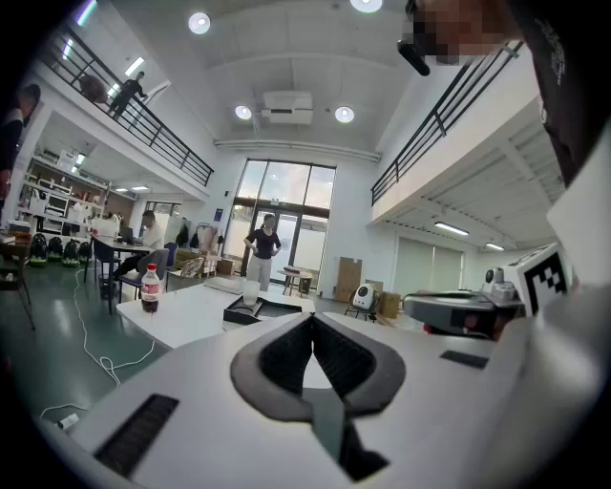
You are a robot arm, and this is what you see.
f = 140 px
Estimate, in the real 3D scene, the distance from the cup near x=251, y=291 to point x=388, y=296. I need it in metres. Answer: I'd say 2.064 metres.
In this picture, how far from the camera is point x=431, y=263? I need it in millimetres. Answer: I'd estimate 4187 millimetres.
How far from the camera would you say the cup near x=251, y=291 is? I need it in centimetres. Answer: Roughly 61.5 centimetres from the viewpoint.
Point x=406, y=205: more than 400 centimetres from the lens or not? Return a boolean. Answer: False
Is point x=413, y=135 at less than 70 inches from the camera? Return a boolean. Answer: False
